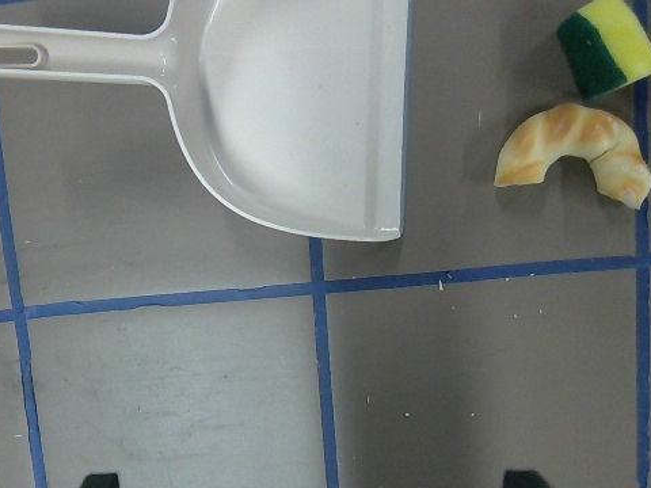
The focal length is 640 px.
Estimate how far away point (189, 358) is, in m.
0.50
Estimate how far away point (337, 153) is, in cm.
46.8
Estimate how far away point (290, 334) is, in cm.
49.1
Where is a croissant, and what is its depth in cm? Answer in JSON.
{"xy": [570, 129], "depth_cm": 43.1}
